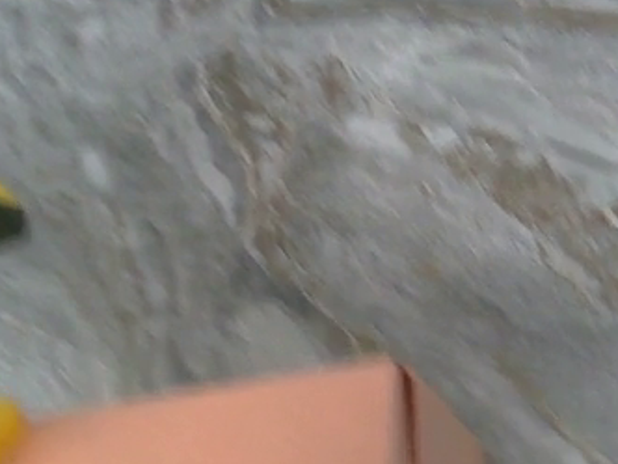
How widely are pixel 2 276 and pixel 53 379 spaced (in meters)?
0.075

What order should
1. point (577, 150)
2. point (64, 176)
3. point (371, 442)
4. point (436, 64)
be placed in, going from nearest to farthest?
point (371, 442) < point (577, 150) < point (436, 64) < point (64, 176)

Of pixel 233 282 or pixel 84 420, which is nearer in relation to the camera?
pixel 84 420

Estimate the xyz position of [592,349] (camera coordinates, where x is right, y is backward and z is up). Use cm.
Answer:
(10.0, -25.4, -4.1)

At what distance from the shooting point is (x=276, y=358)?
0.298 metres

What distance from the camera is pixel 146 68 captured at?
417 millimetres

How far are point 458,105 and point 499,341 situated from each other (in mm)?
113

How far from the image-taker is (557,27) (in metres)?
0.327

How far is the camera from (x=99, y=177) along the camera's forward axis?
0.387 meters

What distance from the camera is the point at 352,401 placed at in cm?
16.4

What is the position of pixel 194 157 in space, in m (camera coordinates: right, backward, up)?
(-0.058, -0.369, 0.038)

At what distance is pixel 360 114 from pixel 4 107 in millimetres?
236

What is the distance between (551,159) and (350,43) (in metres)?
0.124

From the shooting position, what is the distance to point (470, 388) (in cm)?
26.4

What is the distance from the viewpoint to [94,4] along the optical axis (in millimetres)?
466

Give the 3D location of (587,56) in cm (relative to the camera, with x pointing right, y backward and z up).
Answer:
(12.1, -31.3, 7.6)

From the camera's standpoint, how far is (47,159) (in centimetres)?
41.0

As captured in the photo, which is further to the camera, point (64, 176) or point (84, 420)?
point (64, 176)

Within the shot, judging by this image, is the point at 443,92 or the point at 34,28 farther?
the point at 34,28

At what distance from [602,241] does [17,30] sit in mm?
395

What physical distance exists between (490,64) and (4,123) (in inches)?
11.34

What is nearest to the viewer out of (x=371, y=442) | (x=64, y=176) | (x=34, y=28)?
(x=371, y=442)

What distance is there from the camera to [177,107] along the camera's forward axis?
0.392 metres
